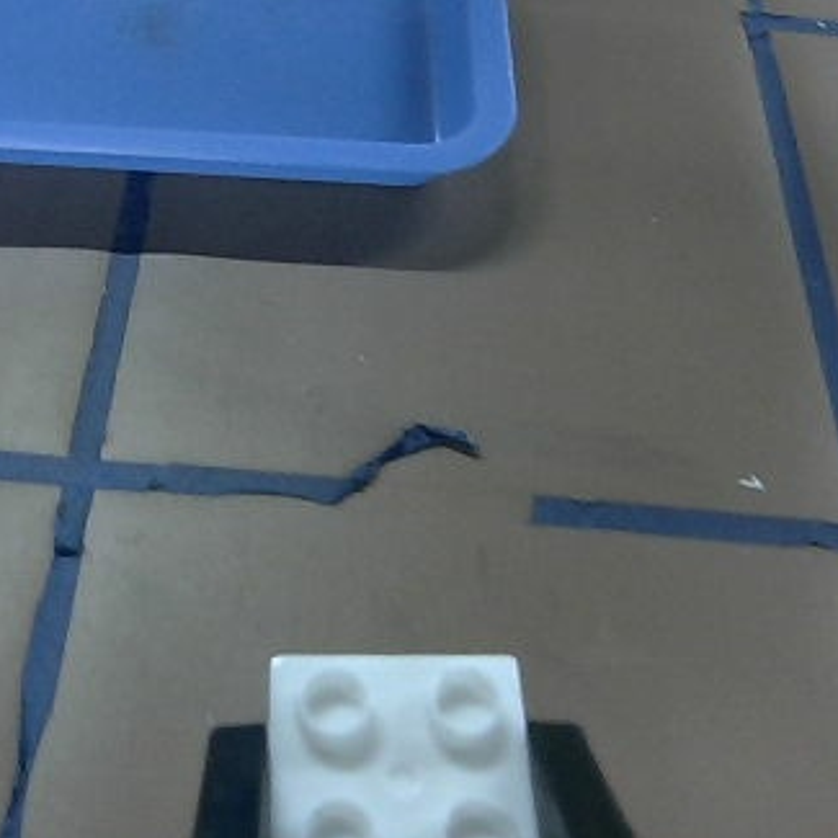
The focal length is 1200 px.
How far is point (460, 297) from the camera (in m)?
0.403
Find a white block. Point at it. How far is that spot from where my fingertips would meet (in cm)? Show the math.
Where the fingertips would meet: at (396, 803), depth ≈ 16.0 cm
White block: at (400, 813), depth ≈ 13.8 cm
Forward = object depth - fingertip depth = 13.8 - 16.0 = -2.2 cm
Right of the fingertips ≈ -0.1 cm
Down from the fingertips ≈ -0.7 cm
Straight-line distance = √(forward² + right² + down²) = √((-2.2)² + (-0.1)² + (-0.7)²) = 2.3 cm
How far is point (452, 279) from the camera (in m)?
0.408
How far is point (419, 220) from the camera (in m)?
0.422
